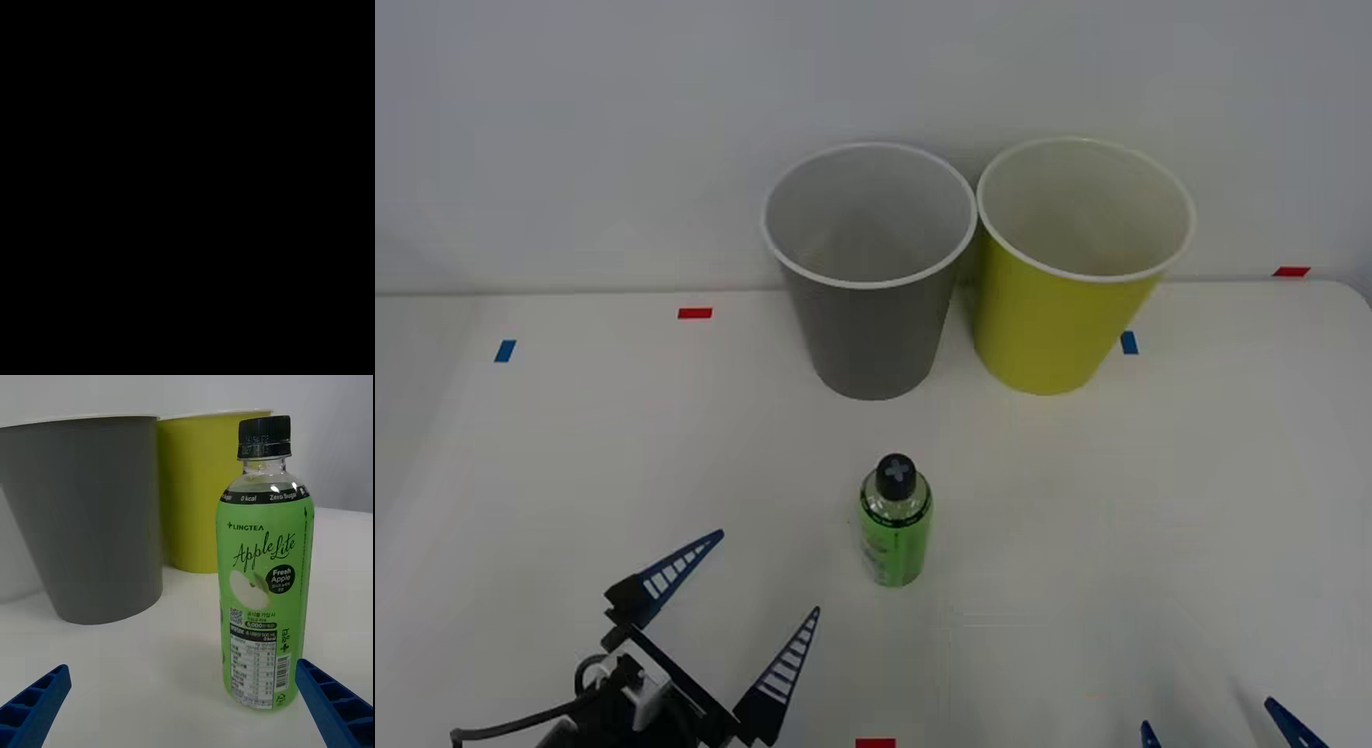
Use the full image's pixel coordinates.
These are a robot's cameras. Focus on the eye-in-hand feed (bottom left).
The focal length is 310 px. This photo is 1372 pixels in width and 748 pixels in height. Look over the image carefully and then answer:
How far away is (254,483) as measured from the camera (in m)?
0.181

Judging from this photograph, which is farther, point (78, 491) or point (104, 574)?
point (104, 574)

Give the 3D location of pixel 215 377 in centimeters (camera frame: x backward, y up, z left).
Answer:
(-60.2, 34.7, -5.5)

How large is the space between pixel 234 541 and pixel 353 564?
1.236 feet

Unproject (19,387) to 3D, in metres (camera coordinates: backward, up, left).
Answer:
(-0.419, 0.230, 0.221)

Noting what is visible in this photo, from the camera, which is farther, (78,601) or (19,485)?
(78,601)

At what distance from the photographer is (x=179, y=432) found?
0.409m

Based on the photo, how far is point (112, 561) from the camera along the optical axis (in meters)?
0.349

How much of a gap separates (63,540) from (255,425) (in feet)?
0.770

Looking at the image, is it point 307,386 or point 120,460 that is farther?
point 307,386

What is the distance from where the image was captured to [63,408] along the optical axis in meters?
0.456

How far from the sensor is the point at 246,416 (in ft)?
1.338

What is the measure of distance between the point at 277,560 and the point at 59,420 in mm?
224

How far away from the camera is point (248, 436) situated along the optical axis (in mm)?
180

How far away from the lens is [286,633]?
202 mm

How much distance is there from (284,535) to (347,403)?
863 mm

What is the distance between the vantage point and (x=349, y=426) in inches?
34.59

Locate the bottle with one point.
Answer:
[264, 567]
